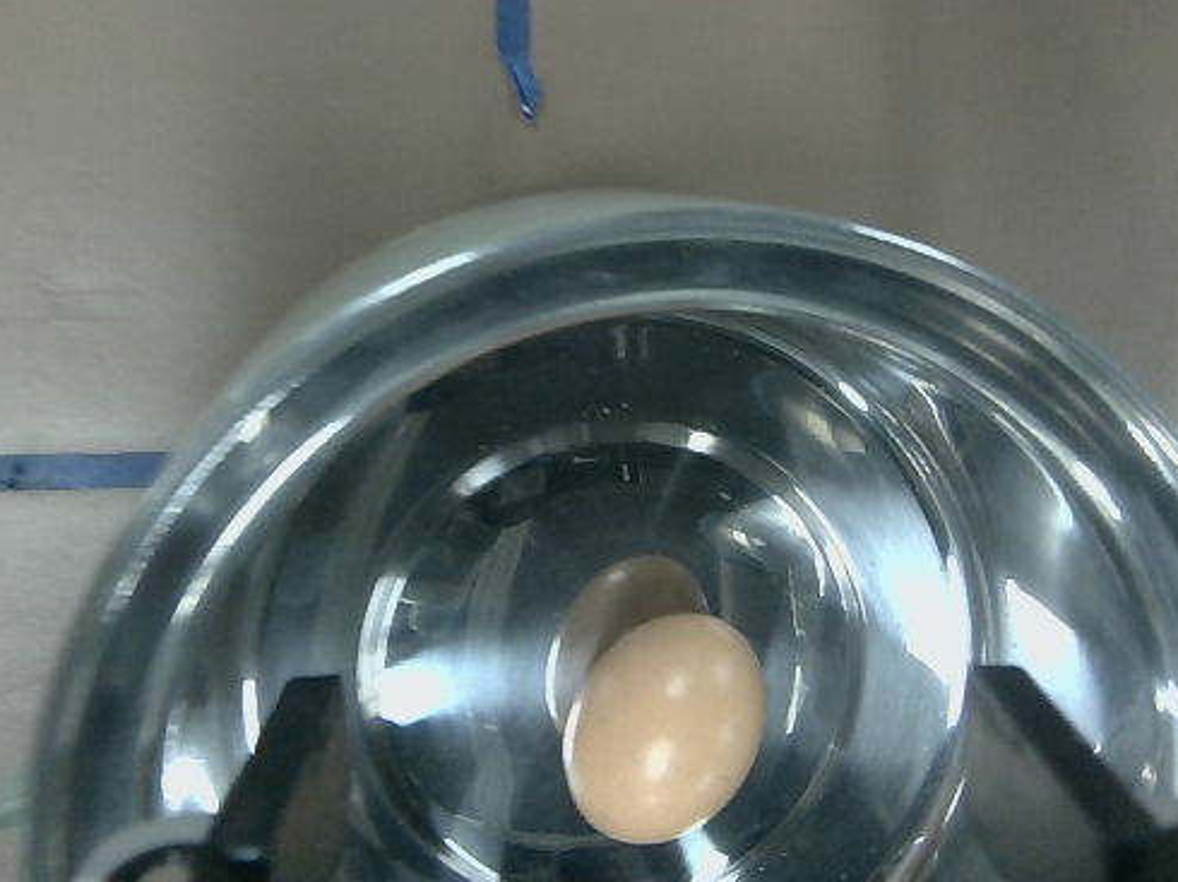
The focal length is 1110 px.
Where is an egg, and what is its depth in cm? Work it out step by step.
Location: (664, 726)
Edges: (616, 837), (717, 618)
Span in the image = √((717 - 616)² + (837 - 618)²) = 241 px
Actual span ≈ 5.7 cm
Distance from the camera = focal length × actual span / span in the image = 1110 × 5.7 / 241 = 26.3 cm
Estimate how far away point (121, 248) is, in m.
0.31
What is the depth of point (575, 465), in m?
0.28
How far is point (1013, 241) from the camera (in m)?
0.34
